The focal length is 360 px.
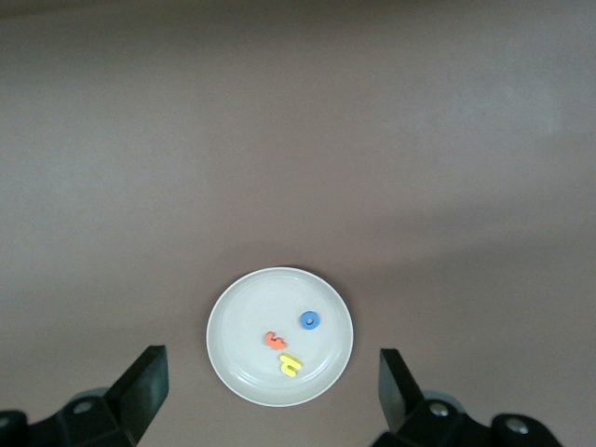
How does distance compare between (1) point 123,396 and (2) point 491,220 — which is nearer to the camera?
(1) point 123,396

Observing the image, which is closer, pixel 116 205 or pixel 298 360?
pixel 116 205

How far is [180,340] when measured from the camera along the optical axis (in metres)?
0.506

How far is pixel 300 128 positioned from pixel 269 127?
0.041 meters

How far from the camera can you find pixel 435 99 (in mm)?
481

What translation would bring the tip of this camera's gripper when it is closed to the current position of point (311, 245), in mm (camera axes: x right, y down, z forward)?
(26, -32, 334)

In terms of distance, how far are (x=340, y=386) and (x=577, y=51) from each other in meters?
0.566

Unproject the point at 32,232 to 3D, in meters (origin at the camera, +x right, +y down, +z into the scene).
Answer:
(-0.361, 0.010, 0.480)

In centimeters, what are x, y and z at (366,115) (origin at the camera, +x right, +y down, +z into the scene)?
(8.8, -14.5, 48.0)

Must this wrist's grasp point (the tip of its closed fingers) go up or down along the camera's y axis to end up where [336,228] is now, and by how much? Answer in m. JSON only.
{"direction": "up", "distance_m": 0.055}

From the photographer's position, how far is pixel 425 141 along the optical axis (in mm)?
487

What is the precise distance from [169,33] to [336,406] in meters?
0.563

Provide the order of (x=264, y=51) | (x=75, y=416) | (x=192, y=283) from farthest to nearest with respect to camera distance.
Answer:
(x=192, y=283) > (x=264, y=51) > (x=75, y=416)

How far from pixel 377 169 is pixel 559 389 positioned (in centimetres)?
43.2

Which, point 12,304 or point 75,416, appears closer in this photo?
point 75,416

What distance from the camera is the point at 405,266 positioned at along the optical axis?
19.92 inches

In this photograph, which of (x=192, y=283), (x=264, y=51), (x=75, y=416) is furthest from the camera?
(x=192, y=283)

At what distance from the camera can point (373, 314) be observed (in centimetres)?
51.2

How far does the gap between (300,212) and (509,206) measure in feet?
0.965

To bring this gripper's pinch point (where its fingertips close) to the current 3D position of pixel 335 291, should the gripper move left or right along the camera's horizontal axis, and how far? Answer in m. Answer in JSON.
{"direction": "right", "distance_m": 0.058}

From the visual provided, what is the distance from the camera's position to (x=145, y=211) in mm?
483

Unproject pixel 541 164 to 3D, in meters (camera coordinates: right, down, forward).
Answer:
(0.335, -0.084, 0.496)

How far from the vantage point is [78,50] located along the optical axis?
0.456 m

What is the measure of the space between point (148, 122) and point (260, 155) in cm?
15.2

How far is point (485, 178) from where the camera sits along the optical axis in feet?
1.626

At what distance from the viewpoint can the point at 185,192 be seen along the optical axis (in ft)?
1.582

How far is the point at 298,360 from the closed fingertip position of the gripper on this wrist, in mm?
374
